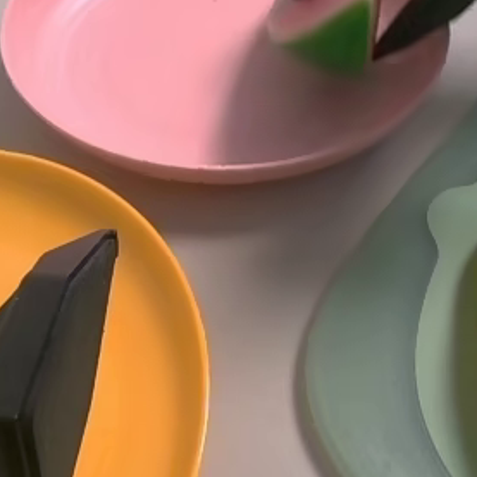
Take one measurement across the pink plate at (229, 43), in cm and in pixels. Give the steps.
Physical span ≈ 19.6 cm
Edges: (0, 43), (448, 43)
Span in the image = 448 - 0 = 448 px
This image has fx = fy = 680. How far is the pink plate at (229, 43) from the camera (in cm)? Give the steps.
Distance = focal length * physical span / span in the image = 680 * 19.6 / 448 = 29.8 cm
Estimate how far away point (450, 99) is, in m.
0.304
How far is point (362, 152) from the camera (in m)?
0.287
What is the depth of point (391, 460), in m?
0.207
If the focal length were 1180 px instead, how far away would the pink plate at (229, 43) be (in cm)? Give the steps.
Distance = focal length * physical span / span in the image = 1180 * 19.6 / 448 = 51.6 cm
